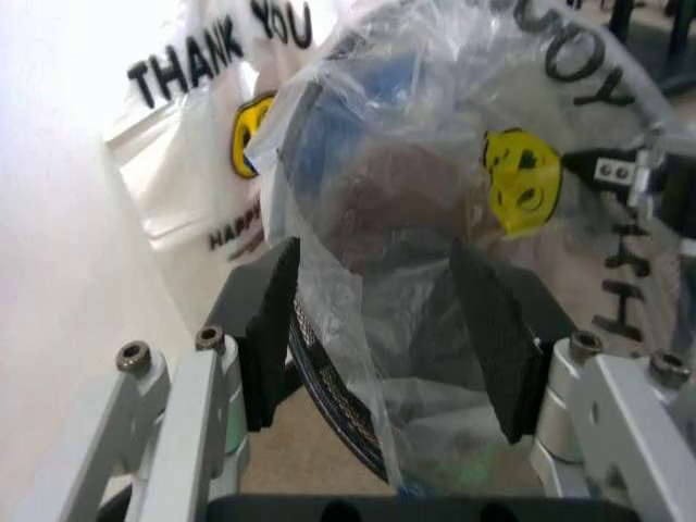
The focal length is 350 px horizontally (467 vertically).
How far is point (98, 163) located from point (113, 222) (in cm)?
5.0

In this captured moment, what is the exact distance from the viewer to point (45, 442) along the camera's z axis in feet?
1.389

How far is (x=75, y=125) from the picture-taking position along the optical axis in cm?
33.5

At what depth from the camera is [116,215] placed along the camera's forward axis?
0.381 meters

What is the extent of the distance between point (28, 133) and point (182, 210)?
0.450 feet

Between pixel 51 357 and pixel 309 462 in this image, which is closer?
pixel 51 357

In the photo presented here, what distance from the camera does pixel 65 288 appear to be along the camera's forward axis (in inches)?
14.93

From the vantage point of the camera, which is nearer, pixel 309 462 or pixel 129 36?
pixel 129 36

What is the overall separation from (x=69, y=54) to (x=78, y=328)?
223 millimetres

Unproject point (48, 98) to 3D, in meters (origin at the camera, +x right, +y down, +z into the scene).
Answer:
(-0.273, -0.114, 0.319)

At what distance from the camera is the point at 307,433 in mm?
571

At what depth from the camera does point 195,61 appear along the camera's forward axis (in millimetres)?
340

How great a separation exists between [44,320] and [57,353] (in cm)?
3.6

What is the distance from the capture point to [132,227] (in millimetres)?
393

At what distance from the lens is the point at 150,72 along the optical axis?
32.8cm

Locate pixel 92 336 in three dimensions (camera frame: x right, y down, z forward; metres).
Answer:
(-0.299, 0.065, 0.411)

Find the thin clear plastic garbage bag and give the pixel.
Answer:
(435, 216)
